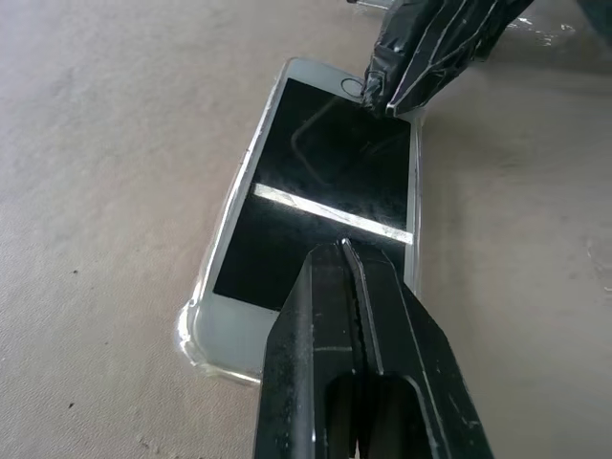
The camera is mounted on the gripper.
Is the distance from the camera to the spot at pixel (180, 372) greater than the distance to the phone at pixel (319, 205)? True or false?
false
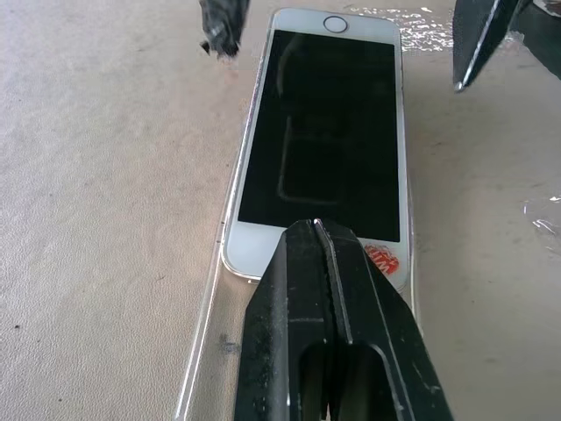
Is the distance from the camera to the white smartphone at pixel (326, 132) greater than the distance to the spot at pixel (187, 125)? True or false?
false
